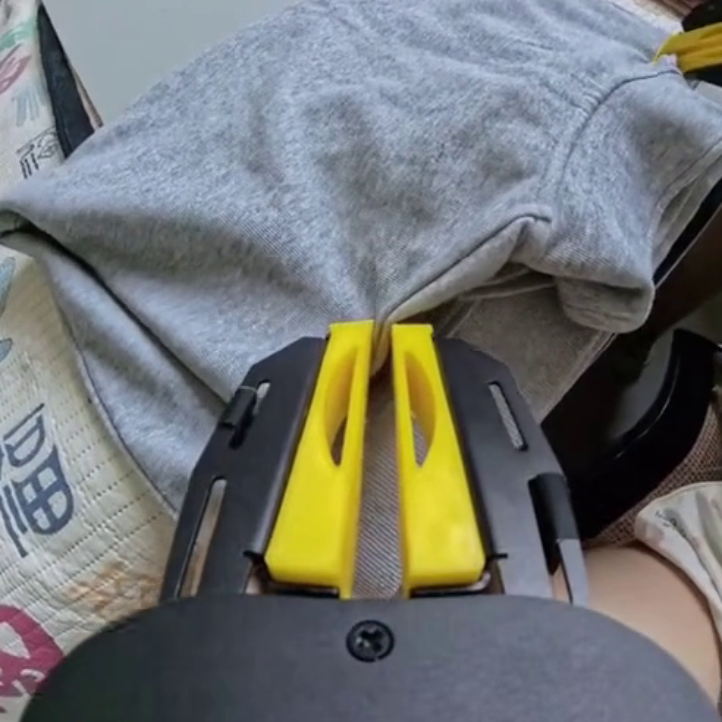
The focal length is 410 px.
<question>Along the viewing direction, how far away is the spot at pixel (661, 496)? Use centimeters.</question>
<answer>Depth: 36.7 cm.</answer>
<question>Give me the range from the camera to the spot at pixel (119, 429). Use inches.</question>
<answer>Its depth is about 9.4 in.</answer>
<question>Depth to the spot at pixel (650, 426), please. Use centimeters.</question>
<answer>Estimated at 40.9 cm.</answer>
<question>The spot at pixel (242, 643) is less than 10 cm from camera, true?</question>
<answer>yes</answer>
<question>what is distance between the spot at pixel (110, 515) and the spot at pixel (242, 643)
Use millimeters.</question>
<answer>Roughly 259 mm in a straight line.</answer>
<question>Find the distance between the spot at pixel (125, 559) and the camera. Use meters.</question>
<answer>0.247 m, roughly.</answer>
